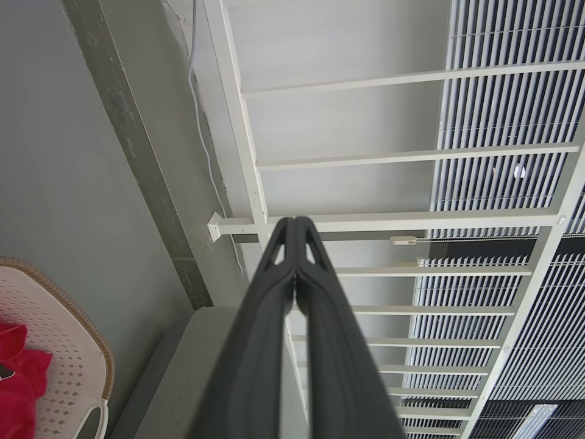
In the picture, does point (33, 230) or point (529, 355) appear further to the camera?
point (529, 355)

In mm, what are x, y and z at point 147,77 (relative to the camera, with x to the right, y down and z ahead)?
(-316, -311, 624)

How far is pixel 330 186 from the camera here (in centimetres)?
108.0

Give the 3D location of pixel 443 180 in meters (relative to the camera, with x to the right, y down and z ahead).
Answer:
(0.431, -0.113, 0.854)

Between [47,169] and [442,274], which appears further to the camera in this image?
[442,274]

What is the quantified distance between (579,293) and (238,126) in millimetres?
1282

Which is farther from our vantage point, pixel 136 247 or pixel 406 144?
pixel 406 144

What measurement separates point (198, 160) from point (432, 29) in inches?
28.79

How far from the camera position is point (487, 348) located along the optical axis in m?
1.164

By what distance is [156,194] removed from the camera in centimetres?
70.3

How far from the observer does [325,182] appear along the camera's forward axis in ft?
3.519

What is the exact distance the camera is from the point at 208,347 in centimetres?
64.9

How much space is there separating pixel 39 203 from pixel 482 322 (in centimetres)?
136.9

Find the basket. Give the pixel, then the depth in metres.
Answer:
(71, 341), 0.408 metres

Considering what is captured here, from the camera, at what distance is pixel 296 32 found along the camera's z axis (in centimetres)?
80.3

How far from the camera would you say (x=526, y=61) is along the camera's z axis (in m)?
0.659

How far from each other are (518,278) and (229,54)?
1116mm

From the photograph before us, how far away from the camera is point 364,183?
41.80 inches
